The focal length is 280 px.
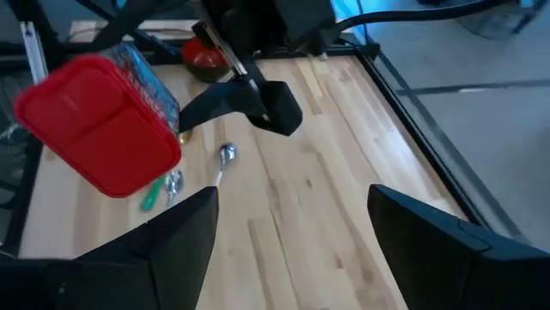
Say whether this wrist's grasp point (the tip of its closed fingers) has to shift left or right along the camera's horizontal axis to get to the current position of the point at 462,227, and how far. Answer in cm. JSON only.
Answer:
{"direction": "right", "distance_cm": 3.9}

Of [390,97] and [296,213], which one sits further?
[390,97]

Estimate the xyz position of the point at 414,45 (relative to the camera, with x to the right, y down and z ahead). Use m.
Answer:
(1.322, -1.020, 2.619)

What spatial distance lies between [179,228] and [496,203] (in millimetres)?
2081

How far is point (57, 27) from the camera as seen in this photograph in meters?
0.672

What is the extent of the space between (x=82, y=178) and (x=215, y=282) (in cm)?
27.9

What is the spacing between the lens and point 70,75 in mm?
119

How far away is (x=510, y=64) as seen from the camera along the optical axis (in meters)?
2.654

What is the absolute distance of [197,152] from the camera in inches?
20.52

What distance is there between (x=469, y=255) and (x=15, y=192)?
576 mm

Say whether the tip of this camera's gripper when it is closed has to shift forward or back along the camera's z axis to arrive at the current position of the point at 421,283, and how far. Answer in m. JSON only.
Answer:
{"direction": "back", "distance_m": 0.027}

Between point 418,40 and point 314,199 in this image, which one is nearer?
point 314,199

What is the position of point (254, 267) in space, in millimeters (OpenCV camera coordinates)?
(-29, 169, 418)

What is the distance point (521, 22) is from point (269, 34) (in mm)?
3907

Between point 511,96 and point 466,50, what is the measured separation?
0.643 m

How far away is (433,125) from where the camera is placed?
197.2 cm

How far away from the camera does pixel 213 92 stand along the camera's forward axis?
21.9cm

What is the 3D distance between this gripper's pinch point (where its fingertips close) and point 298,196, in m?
0.396

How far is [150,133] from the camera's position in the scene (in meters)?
0.140

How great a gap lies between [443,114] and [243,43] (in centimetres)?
227.6

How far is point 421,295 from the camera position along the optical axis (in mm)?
82

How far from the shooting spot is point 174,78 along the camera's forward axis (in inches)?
24.97

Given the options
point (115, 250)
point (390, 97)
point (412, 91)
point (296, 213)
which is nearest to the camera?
point (115, 250)

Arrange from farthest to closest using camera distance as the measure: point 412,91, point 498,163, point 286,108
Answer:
1. point 412,91
2. point 498,163
3. point 286,108

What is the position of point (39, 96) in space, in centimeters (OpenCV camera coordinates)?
(-10.1, -2.5, 12.0)

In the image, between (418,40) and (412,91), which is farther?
(418,40)

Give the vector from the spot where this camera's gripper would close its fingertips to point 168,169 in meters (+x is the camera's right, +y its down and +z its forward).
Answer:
(-0.068, -0.010, 0.043)
